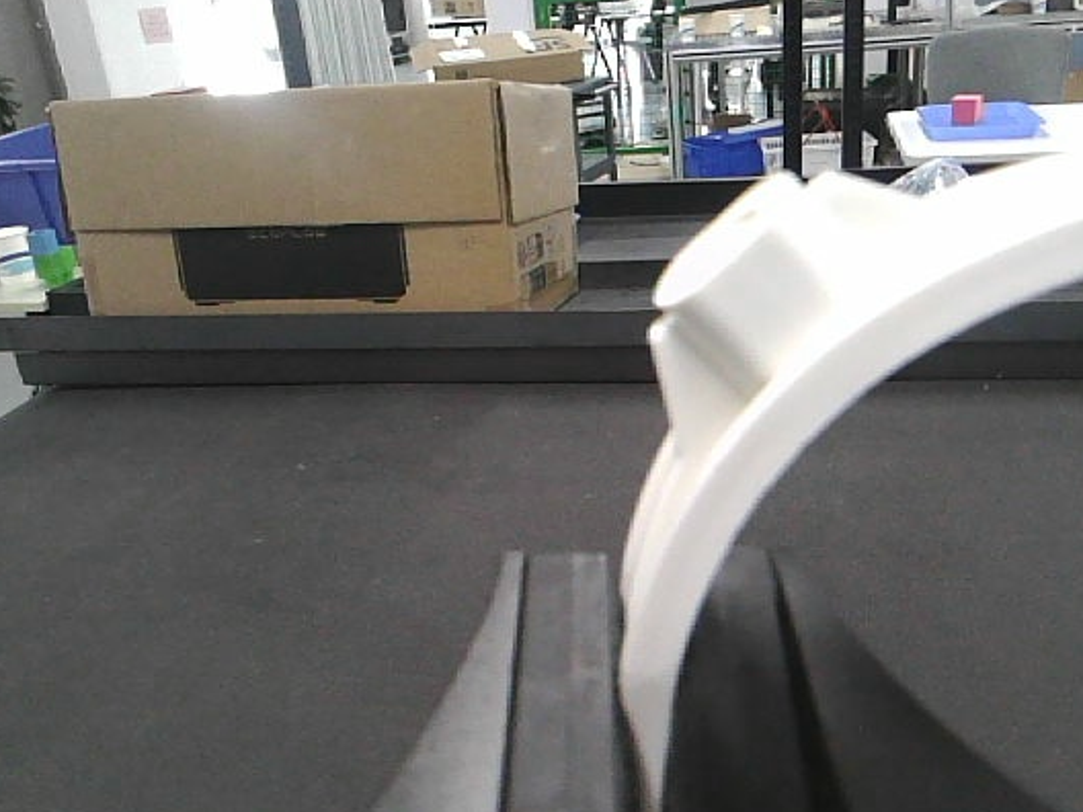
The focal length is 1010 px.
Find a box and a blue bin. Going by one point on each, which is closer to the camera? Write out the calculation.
Box: pixel (396, 195), depth ≈ 96.2 cm
Blue bin: pixel (23, 195), depth ≈ 162.6 cm
Depths: 96.2 < 162.6
Answer: box
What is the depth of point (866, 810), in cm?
7.0
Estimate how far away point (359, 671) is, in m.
0.614
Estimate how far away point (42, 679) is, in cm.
63.0
